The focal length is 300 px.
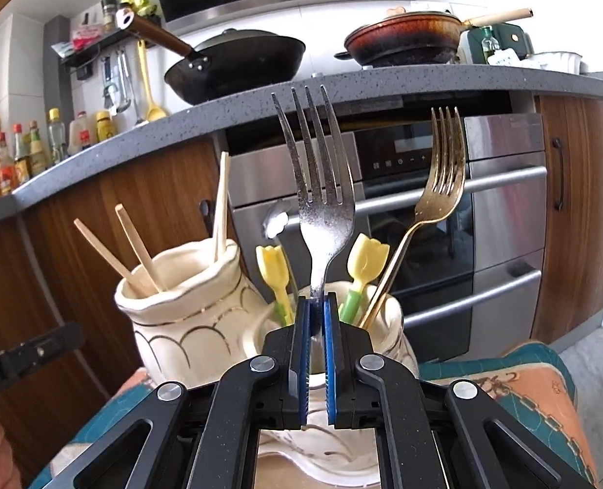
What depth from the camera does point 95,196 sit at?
0.419 meters

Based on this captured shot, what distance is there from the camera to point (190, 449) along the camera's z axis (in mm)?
62

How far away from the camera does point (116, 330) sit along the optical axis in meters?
0.506

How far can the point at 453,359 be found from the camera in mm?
564

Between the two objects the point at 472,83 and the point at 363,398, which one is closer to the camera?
the point at 363,398

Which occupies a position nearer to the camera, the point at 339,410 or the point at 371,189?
the point at 339,410

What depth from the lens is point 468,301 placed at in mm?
468

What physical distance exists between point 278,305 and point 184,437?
0.350ft

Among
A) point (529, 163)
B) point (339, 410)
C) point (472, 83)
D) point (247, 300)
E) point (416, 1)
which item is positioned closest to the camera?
point (339, 410)

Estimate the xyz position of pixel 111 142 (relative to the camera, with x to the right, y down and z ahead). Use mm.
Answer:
(-287, -148, 367)

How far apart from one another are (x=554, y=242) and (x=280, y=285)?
2.136 feet

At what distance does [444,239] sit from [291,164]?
0.286 meters

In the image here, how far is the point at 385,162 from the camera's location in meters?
0.428

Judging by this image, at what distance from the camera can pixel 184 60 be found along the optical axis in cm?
50.2

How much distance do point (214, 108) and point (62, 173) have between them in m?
0.291

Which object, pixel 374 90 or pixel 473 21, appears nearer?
pixel 374 90

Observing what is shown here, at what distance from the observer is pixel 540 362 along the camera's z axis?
0.610ft

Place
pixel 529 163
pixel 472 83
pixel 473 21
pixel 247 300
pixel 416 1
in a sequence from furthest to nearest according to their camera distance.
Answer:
pixel 416 1 → pixel 473 21 → pixel 529 163 → pixel 472 83 → pixel 247 300

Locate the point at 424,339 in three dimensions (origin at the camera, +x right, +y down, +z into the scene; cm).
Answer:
(23.8, 18.8, 53.3)

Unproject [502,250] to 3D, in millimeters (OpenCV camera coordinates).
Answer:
(384, 15, 486)

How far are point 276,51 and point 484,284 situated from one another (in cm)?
65.4

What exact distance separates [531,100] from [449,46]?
25.4 centimetres

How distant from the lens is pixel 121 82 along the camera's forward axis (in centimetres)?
78.7
